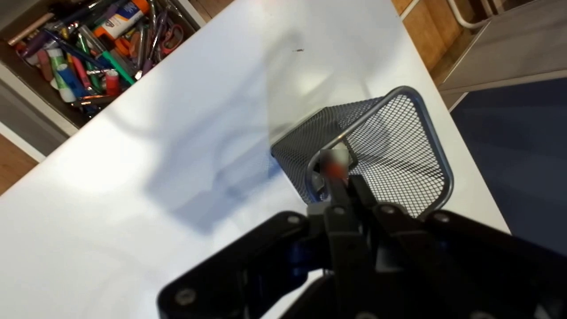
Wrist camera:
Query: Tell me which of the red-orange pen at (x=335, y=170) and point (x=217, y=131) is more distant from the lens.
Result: Point (x=217, y=131)
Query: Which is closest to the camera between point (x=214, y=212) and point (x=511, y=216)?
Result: Point (x=214, y=212)
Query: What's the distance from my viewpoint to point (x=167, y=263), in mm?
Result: ~289 mm
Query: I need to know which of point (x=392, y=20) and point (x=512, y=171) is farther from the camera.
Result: Point (x=512, y=171)
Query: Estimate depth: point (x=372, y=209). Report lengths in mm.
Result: ~130 mm
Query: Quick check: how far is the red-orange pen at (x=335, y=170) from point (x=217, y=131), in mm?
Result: ~140 mm
